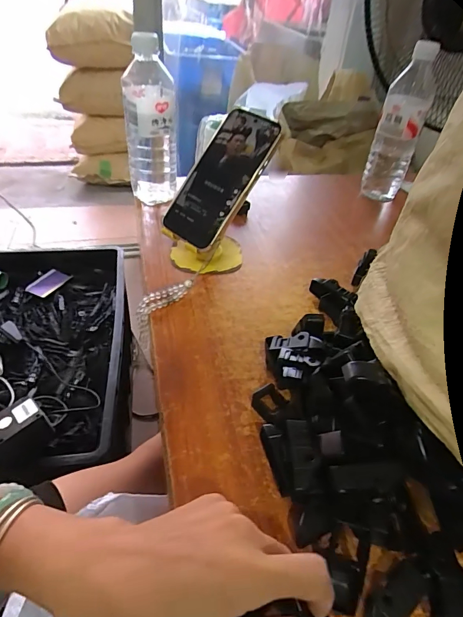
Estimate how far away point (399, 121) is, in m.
0.59
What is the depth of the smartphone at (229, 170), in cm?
44.8
